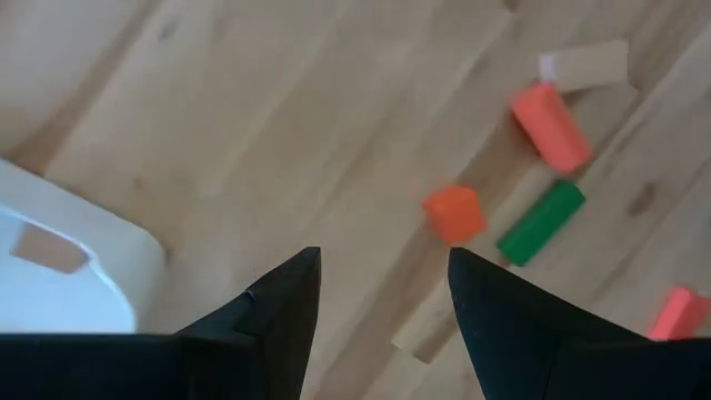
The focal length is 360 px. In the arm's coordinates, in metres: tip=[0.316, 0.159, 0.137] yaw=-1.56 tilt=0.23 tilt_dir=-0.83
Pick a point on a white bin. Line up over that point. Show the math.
White bin: pixel (67, 267)
Where the gripper would land: (337, 189)
Offset right in the image ≈ -0.164 m
Offset up in the image ≈ -0.036 m
Image right, in the arm's axes = (cos(yaw), sin(yaw)) = (cos(-1.56), sin(-1.56)) = (0.011, -1.000)
Image up, in the arm's axes = (-sin(yaw), cos(yaw)) = (1.000, 0.011)
Move = offset right · image right + offset up · image up = -0.164 · (0.011, -1.000) + (-0.036) · (1.000, 0.011) = (-0.038, 0.164) m
New position = tip + move = (0.316, 0.159) + (-0.038, 0.164) = (0.278, 0.323) m
Length of the move = √((-0.038)² + 0.164²) = 0.168 m
Lined up before moving (within 0.02 m)? 0.168 ≥ 0.02, so no
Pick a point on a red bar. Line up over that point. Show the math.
Red bar: pixel (549, 126)
Where the gripper would land: (337, 189)
Offset right in the image ≈ 0.146 m
Offset up in the image ≈ 0.044 m
Image right, in the arm's axes = (cos(yaw), sin(yaw)) = (cos(-1.56), sin(-1.56)) = (0.011, -1.000)
Image up, in the arm's axes = (-sin(yaw), cos(yaw)) = (1.000, 0.011)
Move = offset right · image right + offset up · image up = 0.146 · (0.011, -1.000) + 0.044 · (1.000, 0.011) = (0.046, -0.146) m
New position = tip + move = (0.316, 0.159) + (0.046, -0.146) = (0.362, 0.013) m
Length of the move = √(0.046² + (-0.146)²) = 0.153 m
Lined up before moving (within 0.02 m)? 0.153 ≥ 0.02, so no
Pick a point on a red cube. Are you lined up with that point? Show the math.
Red cube: pixel (454, 211)
Where the gripper would land: (337, 189)
Offset right in the image ≈ 0.077 m
Offset up in the image ≈ -0.013 m
Image right, in the arm's axes = (cos(yaw), sin(yaw)) = (cos(-1.56), sin(-1.56)) = (0.011, -1.000)
Image up, in the arm's axes = (-sin(yaw), cos(yaw)) = (1.000, 0.011)
Move = offset right · image right + offset up · image up = 0.077 · (0.011, -1.000) + (-0.013) · (1.000, 0.011) = (-0.012, -0.077) m
New position = tip + move = (0.316, 0.159) + (-0.012, -0.077) = (0.304, 0.082) m
Length of the move = √((-0.012)² + (-0.077)²) = 0.078 m
Lined up (within 0.02 m)? 0.078 ≥ 0.02, so no
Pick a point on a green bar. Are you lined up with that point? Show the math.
Green bar: pixel (542, 220)
Where the gripper would land: (337, 189)
Offset right in the image ≈ 0.157 m
Offset up in the image ≈ -0.027 m
Image right, in the arm's axes = (cos(yaw), sin(yaw)) = (cos(-1.56), sin(-1.56)) = (0.011, -1.000)
Image up, in the arm's axes = (-sin(yaw), cos(yaw)) = (1.000, 0.011)
Move = offset right · image right + offset up · image up = 0.157 · (0.011, -1.000) + (-0.027) · (1.000, 0.011) = (-0.025, -0.157) m
New position = tip + move = (0.316, 0.159) + (-0.025, -0.157) = (0.291, 0.002) m
Length of the move = √((-0.025)² + (-0.157)²) = 0.159 m
Lined up (within 0.02 m)? 0.159 ≥ 0.02, so no
